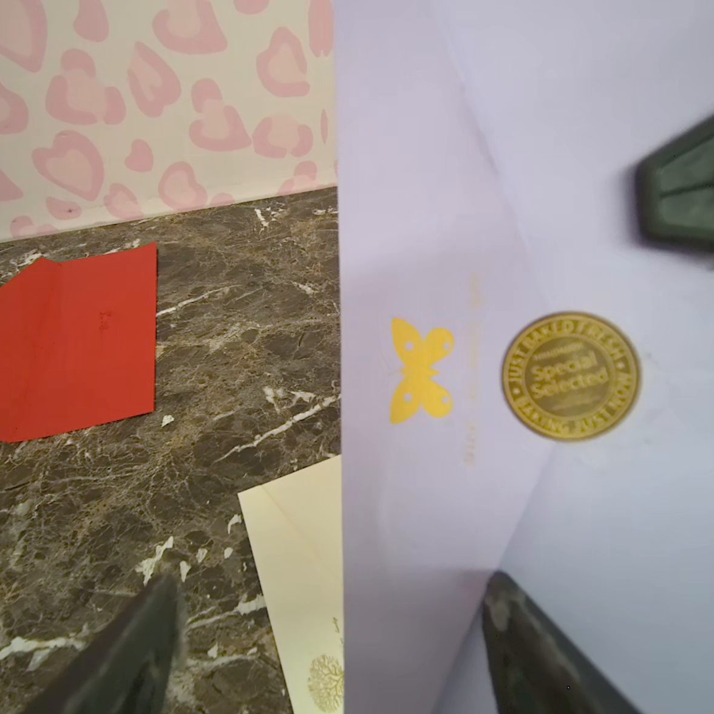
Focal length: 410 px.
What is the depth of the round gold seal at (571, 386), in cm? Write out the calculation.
Physical size: about 2.3 cm
Edges: (571, 312), (571, 439)
Apparent size = 439 - 312 = 127 px
Distance = focal length * physical size / apparent size = 410 * 2.3 / 127 = 7.4 cm
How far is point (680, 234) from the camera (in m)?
0.068
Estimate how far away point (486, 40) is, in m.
0.081
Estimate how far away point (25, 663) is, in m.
0.239
